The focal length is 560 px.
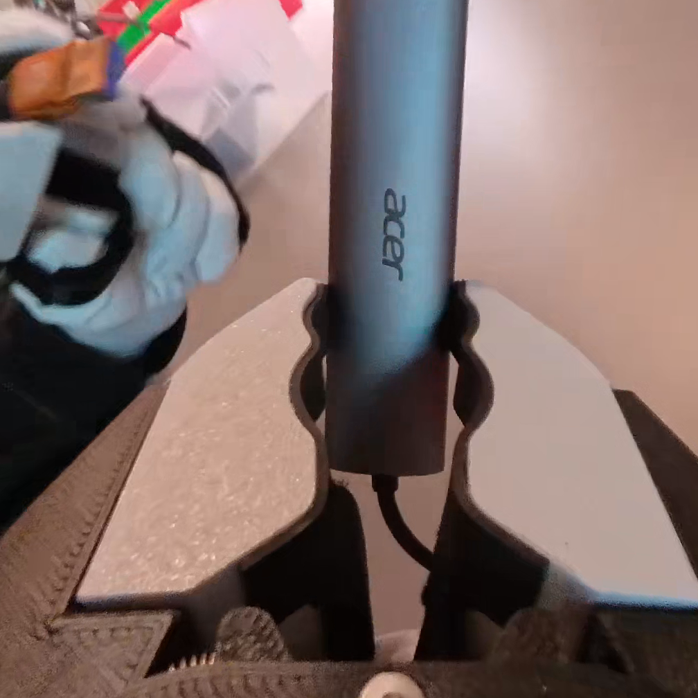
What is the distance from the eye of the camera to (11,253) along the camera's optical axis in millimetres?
163

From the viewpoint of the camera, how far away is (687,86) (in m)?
0.228

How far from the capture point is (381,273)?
122mm

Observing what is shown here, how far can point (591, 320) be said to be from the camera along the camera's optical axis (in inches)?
7.64

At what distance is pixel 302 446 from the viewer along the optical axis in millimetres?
83

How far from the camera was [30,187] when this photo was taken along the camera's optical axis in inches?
5.49

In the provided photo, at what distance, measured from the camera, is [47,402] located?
0.324 m

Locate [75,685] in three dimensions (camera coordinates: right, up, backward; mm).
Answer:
(-26, -33, -59)

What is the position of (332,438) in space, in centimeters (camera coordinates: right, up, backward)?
(-0.3, -2.0, -13.2)

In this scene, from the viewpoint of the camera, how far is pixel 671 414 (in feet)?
0.522

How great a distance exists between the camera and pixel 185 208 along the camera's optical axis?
0.728 ft
